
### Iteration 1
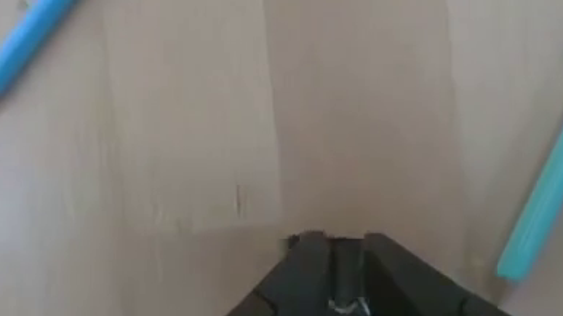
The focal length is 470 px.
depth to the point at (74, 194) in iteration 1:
13.9 centimetres

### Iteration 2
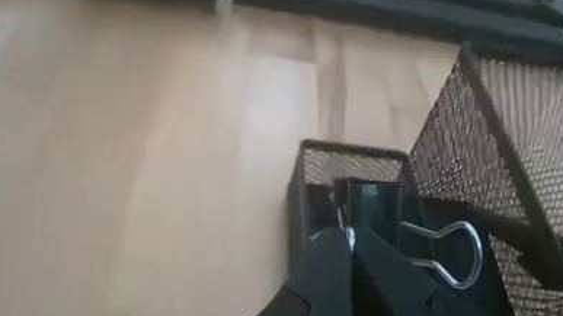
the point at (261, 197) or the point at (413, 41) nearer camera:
the point at (261, 197)
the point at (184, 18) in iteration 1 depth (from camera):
13.1 centimetres
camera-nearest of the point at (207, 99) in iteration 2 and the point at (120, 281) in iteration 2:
the point at (120, 281) in iteration 2
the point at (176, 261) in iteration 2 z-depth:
20.6 centimetres
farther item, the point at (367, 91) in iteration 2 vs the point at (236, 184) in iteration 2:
the point at (367, 91) in iteration 2
